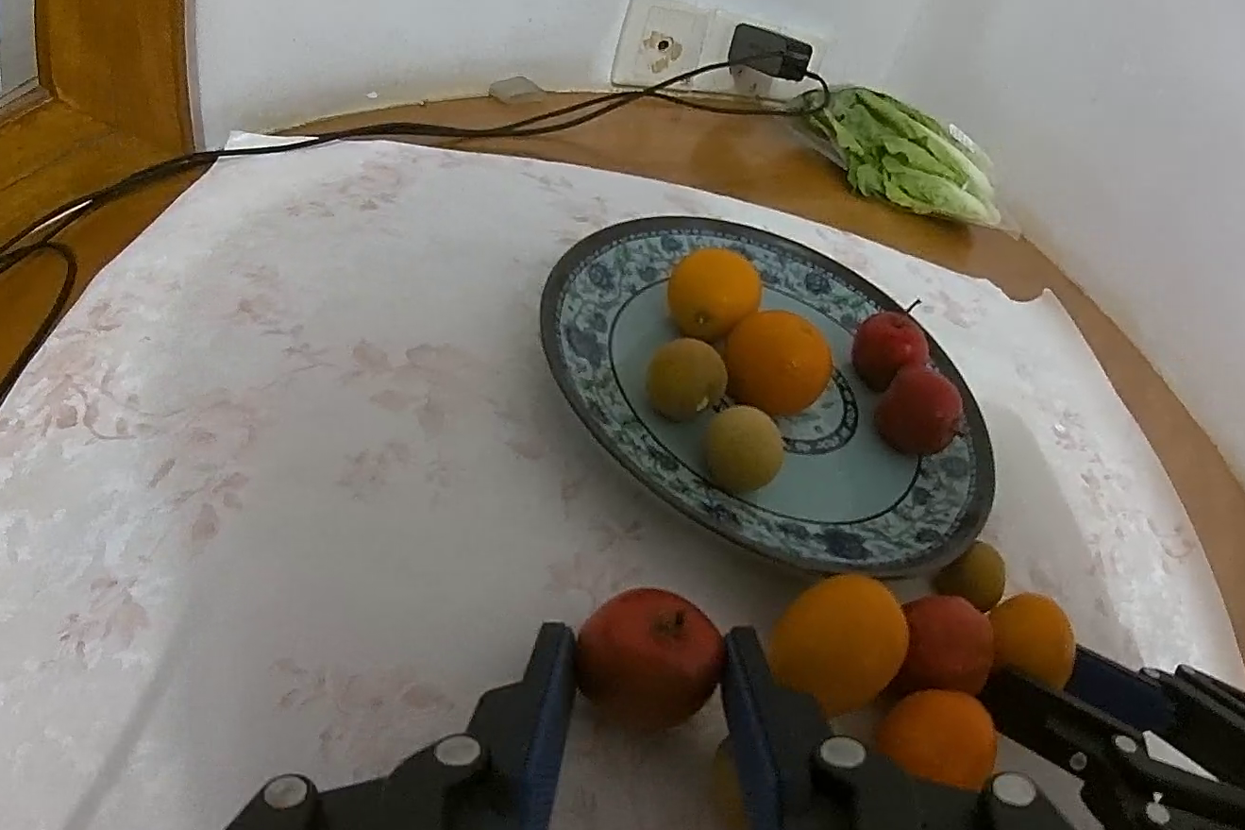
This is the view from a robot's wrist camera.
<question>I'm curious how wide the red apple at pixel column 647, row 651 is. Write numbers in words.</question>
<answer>Three centimetres.</answer>
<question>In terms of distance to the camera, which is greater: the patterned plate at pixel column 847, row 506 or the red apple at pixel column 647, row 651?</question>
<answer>The patterned plate.</answer>
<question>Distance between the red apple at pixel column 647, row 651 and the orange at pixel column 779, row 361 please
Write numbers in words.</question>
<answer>Eleven centimetres.</answer>
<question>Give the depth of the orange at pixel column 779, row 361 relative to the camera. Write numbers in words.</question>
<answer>Seventeen centimetres.</answer>
